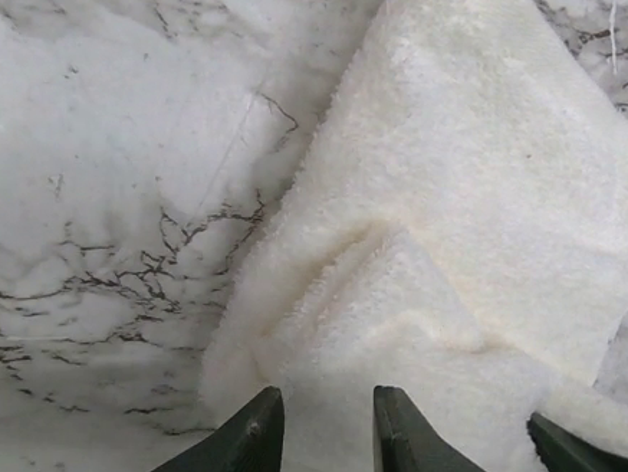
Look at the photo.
Operator: What is the Euclidean distance from the gripper fingertips to the towel seen at (443, 271)? Use a full sentence.
Robot: Measured from the fingertips, the towel seen at (443, 271) is 7.1 cm away.
